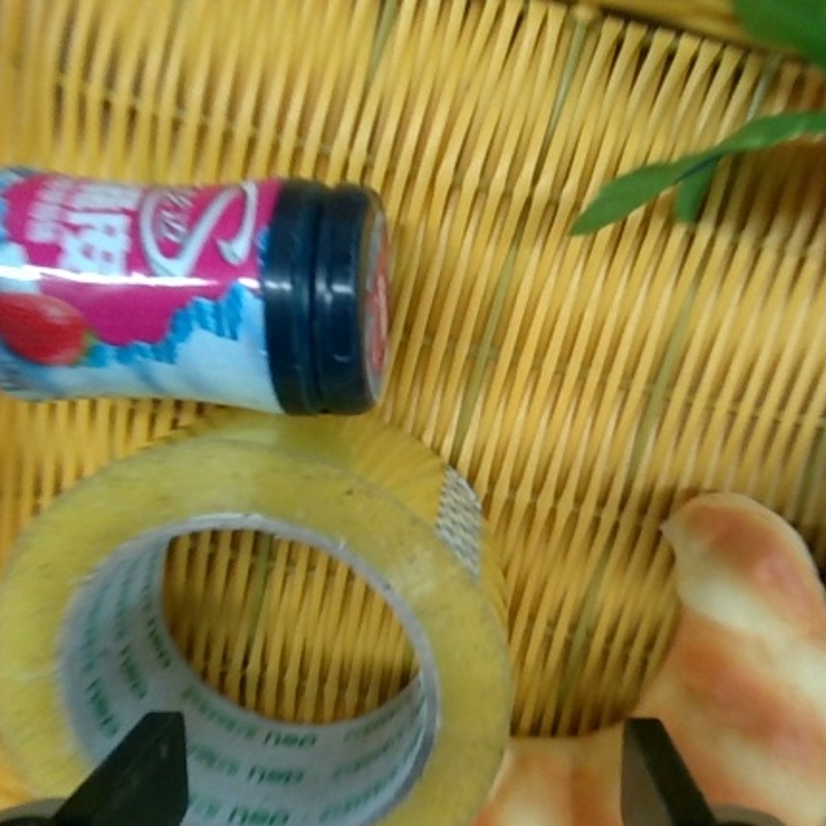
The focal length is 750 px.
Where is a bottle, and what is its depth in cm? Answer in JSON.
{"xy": [168, 289], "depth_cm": 13.8}
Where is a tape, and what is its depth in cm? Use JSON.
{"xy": [254, 663], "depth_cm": 21.0}
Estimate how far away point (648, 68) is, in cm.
16.6
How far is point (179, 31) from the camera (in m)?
0.168
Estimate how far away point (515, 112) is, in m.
0.170
